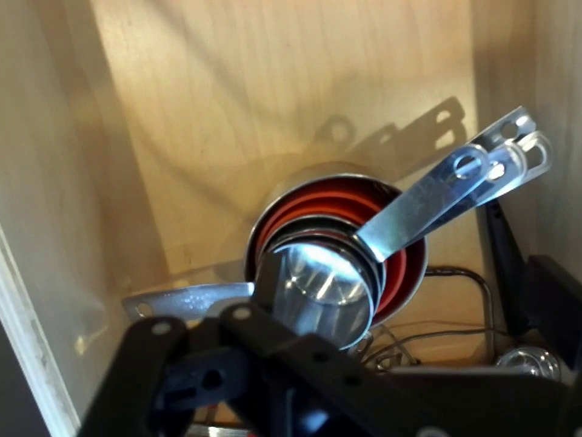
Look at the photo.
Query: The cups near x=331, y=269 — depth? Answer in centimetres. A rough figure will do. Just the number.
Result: 18
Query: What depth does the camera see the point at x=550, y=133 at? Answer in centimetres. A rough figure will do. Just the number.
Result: 23
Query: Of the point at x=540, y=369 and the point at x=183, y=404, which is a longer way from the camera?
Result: point at x=540, y=369
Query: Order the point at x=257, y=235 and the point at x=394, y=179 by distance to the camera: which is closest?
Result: point at x=257, y=235
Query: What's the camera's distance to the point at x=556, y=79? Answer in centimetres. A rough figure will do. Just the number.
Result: 22
